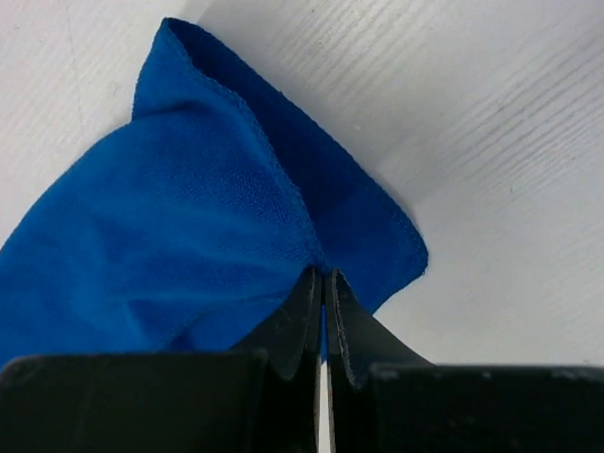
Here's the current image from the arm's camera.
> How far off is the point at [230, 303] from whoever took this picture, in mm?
~232 millimeters
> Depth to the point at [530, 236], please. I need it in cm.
~18.1 centimeters
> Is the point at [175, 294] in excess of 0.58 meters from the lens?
No
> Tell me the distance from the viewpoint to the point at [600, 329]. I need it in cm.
~18.7 centimeters
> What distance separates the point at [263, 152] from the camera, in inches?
~7.6 inches
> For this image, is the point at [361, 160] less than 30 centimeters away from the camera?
Yes
